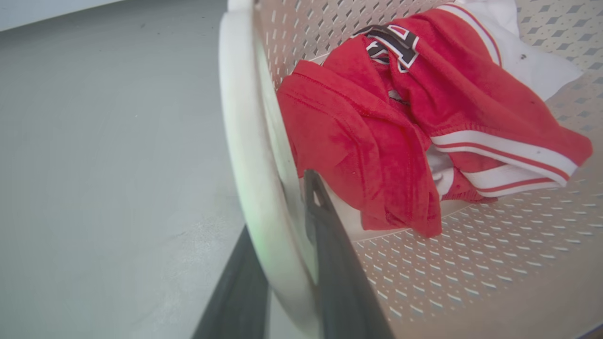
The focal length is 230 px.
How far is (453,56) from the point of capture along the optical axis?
0.626 feet

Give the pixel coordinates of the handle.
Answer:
(245,141)

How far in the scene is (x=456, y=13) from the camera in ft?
0.637

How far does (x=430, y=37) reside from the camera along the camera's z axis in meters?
0.192

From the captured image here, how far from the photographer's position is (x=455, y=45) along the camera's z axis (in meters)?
0.185
